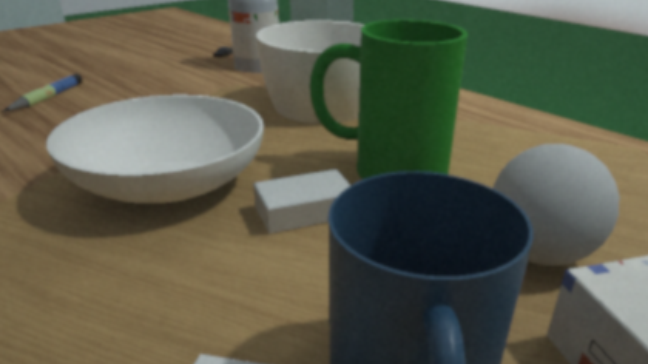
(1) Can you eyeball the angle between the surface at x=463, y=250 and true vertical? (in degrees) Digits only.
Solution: 0
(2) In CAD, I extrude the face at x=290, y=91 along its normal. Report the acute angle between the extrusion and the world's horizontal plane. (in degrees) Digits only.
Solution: 12
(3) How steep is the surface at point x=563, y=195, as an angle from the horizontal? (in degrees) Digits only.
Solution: 52
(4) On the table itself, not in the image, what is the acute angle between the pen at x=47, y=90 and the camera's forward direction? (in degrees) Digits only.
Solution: 17
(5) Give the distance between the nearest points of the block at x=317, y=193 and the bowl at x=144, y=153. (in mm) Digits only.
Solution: 12
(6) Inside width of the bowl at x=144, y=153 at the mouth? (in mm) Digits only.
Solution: 126
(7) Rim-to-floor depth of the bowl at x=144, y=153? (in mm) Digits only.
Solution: 37
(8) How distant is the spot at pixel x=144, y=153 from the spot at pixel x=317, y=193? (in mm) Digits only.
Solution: 147
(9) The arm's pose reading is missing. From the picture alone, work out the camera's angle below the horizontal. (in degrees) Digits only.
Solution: 28
